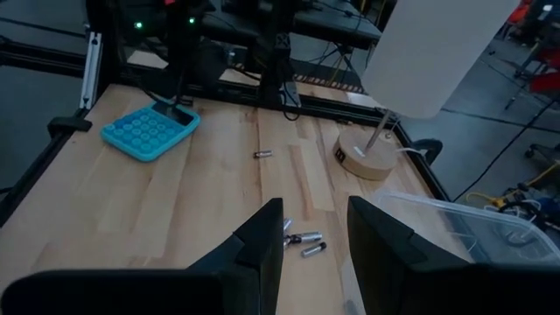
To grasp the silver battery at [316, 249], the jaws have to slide right.
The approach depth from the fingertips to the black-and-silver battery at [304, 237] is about 28 cm.
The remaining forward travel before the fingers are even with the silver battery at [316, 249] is 27 cm.
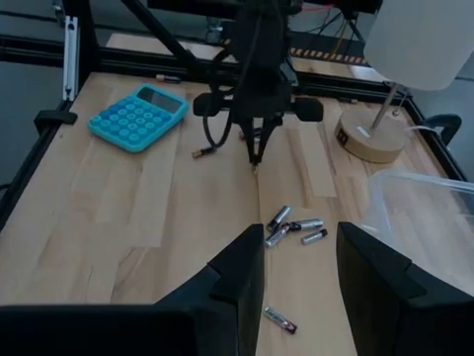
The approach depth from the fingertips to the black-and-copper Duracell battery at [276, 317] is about 20 cm.
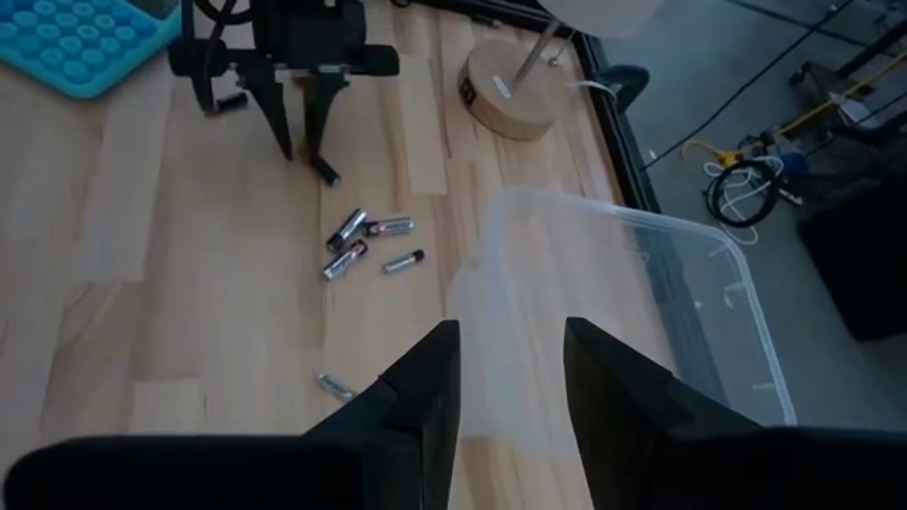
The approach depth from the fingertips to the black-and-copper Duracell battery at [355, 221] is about 33 cm.
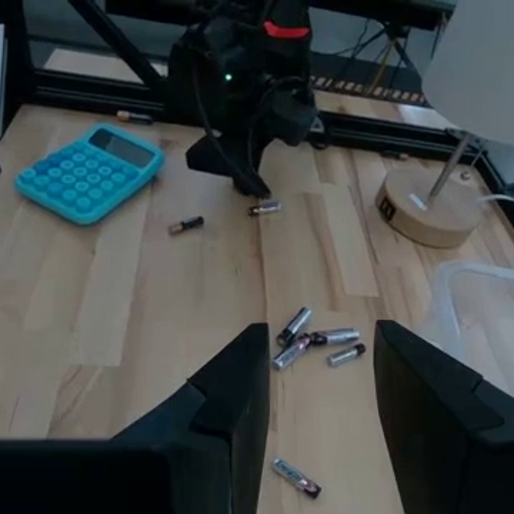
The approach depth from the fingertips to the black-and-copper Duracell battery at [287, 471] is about 20 cm.
